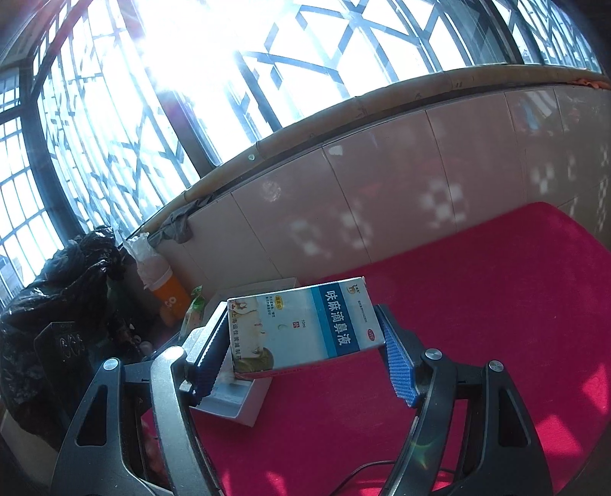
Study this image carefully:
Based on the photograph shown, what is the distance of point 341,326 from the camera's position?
93 mm

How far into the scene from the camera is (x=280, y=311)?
9.8 cm

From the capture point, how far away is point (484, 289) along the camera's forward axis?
27.2cm

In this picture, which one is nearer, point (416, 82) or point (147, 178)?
point (416, 82)

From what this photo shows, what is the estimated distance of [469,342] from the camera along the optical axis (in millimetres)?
227

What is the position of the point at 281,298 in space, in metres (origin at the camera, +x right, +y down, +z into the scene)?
(-0.010, 0.022, 0.103)

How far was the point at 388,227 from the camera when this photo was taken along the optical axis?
0.43 metres

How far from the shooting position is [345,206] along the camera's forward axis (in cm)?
42.7

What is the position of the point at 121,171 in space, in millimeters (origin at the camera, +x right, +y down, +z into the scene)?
(-700, -301, 671)

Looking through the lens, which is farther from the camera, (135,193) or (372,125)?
(135,193)

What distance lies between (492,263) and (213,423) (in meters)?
0.53

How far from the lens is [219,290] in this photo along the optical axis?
1.929 feet

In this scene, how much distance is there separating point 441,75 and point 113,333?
39.05 inches

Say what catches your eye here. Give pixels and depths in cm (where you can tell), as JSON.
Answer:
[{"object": "black plastic bag", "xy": [49, 305]}, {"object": "white box", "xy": [243, 404], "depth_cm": 26.5}]

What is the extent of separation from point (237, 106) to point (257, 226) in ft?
1.08

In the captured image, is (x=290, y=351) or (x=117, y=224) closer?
(x=290, y=351)

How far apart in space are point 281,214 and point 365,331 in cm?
38.2

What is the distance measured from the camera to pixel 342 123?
1.265 feet
